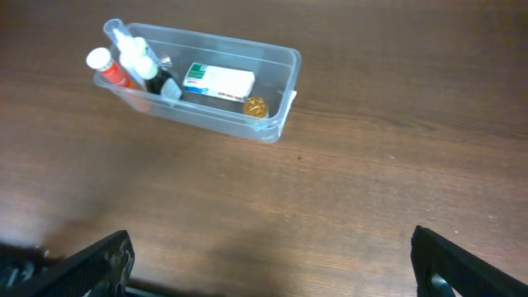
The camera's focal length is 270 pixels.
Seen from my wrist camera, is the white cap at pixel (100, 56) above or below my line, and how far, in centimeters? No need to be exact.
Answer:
3 cm up.
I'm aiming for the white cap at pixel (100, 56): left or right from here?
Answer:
Left.
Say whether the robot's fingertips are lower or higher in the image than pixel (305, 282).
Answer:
Higher.
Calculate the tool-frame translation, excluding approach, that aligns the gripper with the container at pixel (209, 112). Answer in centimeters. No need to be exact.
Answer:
8 cm left; 5 cm down.
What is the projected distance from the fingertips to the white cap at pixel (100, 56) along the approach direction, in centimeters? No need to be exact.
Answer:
34 cm.
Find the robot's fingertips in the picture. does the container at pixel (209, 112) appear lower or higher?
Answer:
Higher.
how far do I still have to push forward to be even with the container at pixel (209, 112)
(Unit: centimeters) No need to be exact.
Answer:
31 cm.
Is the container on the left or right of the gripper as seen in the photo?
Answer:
Left.
